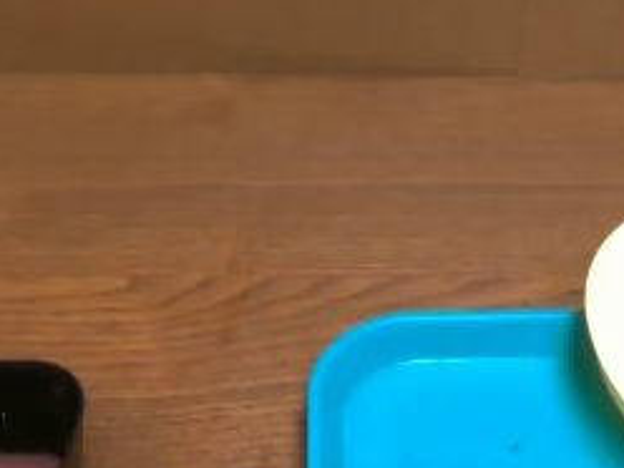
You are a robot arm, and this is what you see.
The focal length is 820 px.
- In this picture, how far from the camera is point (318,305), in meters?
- ~0.386 m
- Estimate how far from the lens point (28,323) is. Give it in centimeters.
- ~37.8 cm
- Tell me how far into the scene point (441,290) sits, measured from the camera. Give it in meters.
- ~0.394 m
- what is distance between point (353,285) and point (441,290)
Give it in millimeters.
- ~42 mm
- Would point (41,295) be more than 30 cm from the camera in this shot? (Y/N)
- Y
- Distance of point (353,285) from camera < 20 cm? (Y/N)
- N
